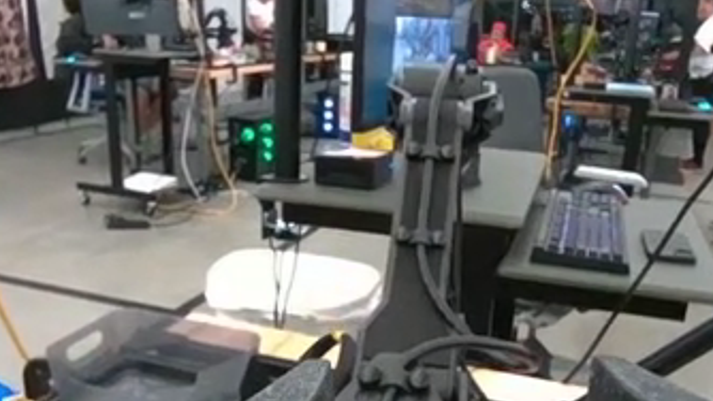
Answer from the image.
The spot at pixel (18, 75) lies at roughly 6.06 metres from the camera.
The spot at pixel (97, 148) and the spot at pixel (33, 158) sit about 0.47 metres from each other.
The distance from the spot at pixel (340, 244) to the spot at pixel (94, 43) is 2.15 metres.
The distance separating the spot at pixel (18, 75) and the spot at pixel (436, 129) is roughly 6.34 metres.
